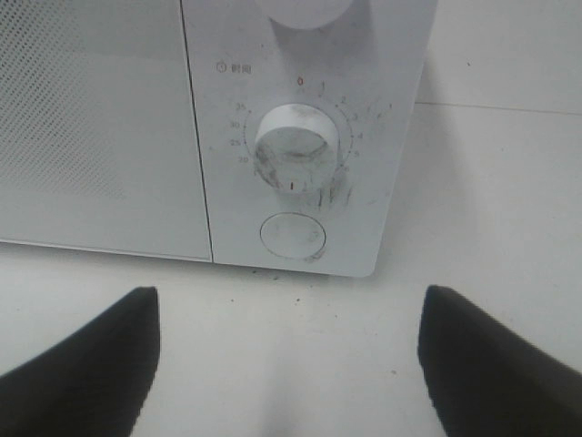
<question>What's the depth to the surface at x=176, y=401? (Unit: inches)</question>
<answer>Estimated at 8.8 inches.</answer>
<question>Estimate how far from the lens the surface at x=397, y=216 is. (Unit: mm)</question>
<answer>I'd estimate 331 millimeters.</answer>
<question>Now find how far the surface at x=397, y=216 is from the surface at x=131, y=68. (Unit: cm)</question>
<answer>About 21.2 centimeters.</answer>
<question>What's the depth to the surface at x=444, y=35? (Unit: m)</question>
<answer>Around 0.603 meters.</answer>
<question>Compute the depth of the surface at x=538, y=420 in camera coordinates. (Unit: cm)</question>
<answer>That's 7.0 centimeters.</answer>
